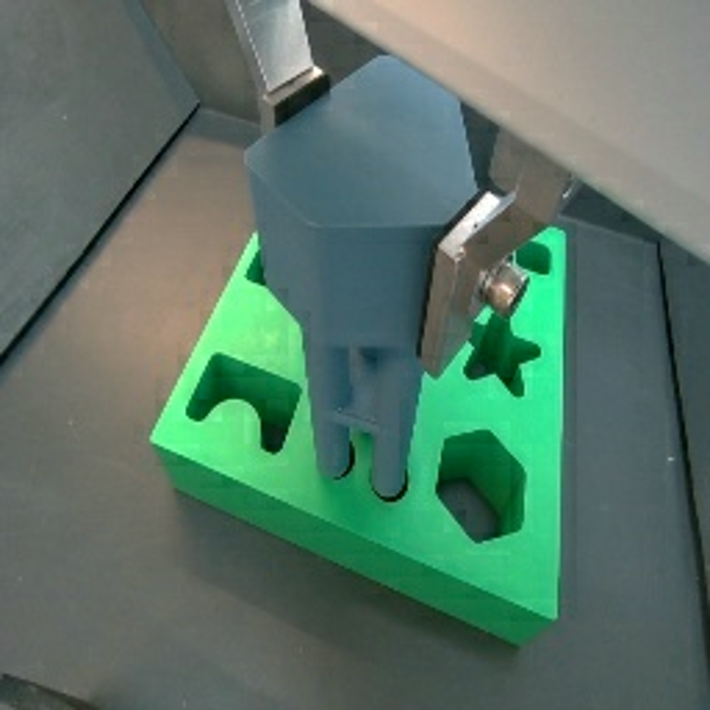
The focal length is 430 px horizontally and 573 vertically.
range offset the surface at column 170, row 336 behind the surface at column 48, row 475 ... 6cm.
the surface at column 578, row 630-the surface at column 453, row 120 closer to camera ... The surface at column 453, row 120.
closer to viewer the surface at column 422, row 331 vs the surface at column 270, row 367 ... The surface at column 422, row 331.
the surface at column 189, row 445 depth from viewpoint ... 25cm.
